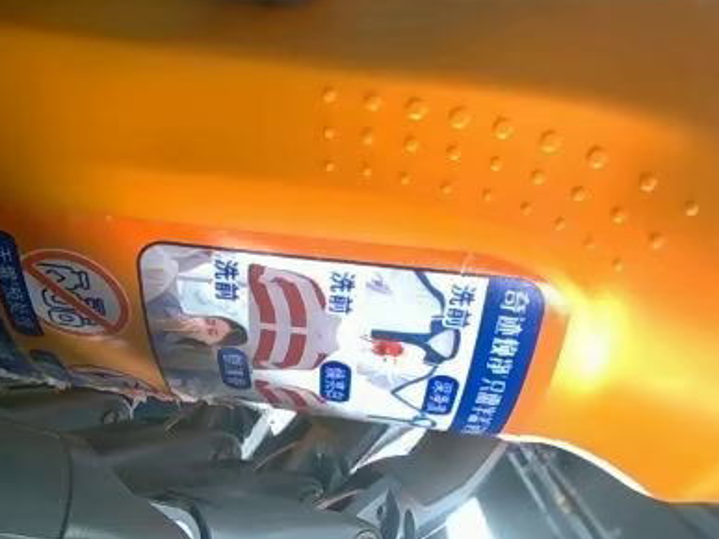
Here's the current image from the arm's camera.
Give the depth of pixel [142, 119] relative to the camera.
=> Approximately 101 millimeters
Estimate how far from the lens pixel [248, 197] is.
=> Approximately 102 millimeters
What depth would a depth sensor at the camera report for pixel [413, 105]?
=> Approximately 97 millimeters
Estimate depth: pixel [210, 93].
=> Approximately 99 millimeters
